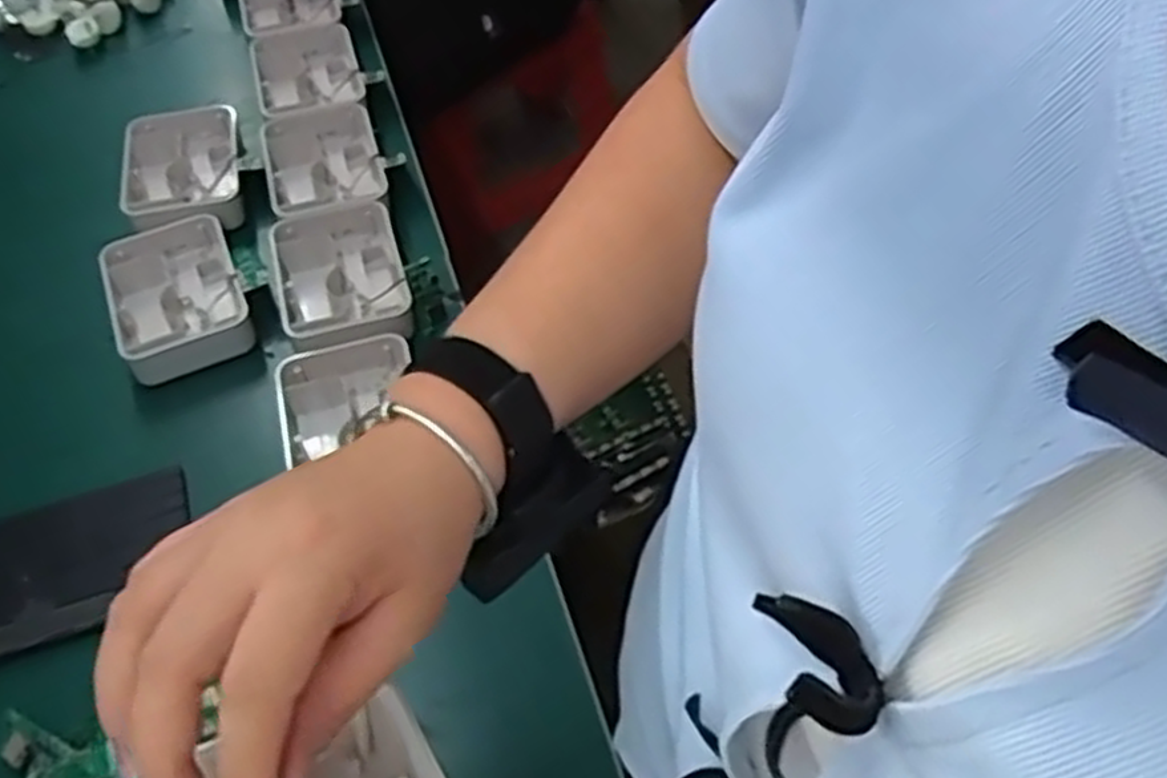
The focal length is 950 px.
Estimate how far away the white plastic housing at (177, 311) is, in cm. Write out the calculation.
Edges: (153, 229), (201, 371)
Real size ≈ 12.2 cm
Apparent size = √((201 - 153)² + (371 - 229)²) = 150 px
Depth = focal length × real size / apparent size = 950 × 12.2 / 150 = 77.3 cm
